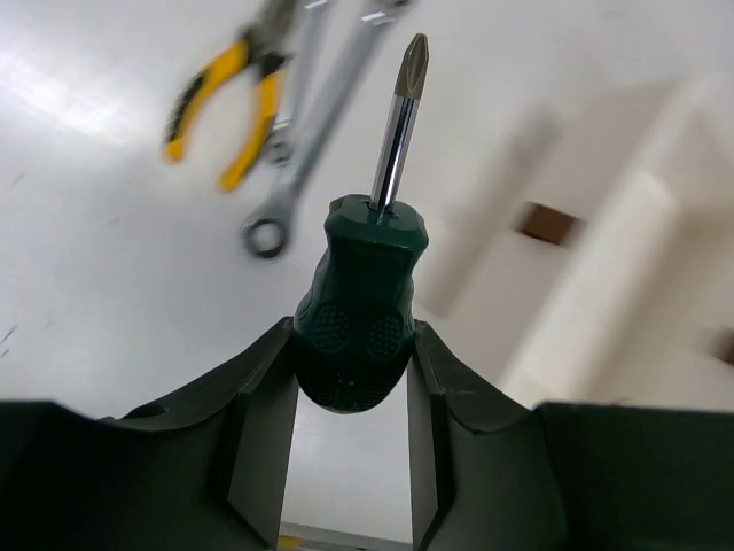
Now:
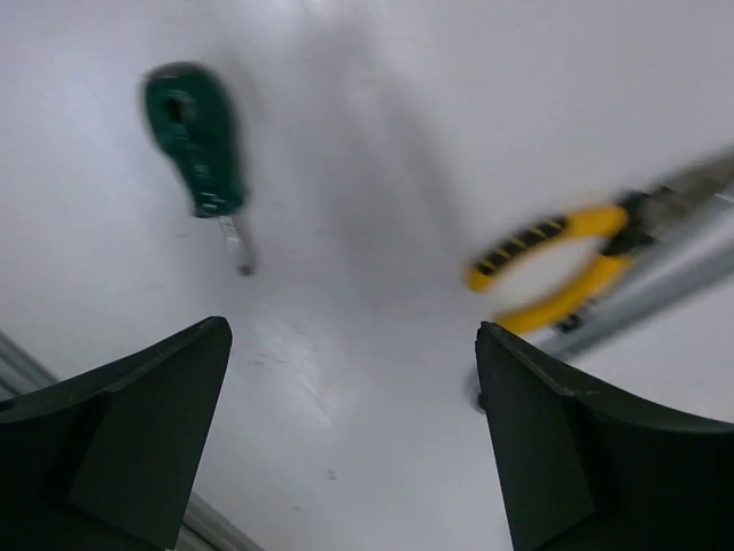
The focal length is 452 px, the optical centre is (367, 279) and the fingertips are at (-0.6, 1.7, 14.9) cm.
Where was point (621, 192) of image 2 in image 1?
[240, 29]
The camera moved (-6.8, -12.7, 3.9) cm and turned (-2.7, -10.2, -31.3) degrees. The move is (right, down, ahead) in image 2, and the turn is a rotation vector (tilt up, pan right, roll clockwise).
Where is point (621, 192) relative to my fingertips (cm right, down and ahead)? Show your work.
Same point in image 1: (240, 29)
Lens distortion: small
Corrected for the turn = (240, 29) rotated by (2.7, 10.2, 31.3) degrees = (473, -6)
Parallax in y = -6 - 192 = -198 px
Pixels from centre = -6 - 279 = -285 px
Depth = (focal length * move down - pixels from centre * move ahead) / parallax = (452 * (-12.7) - (-285) * 3.9) / (-198) = (-5740.4 - (-1111.5)) / (-198) = -4628.9 / (-198) = 23.4 cm
Right of the camera: about 13.3 cm
Down from the camera: about -4.6 cm
From the fingertips = (right, down, depth) - fingertips = (13.3, -4.6, 23.4) - (-0.6, 1.7, 14.9) = (13.9, -6.3, 8.5) cm
Between the fingers? no
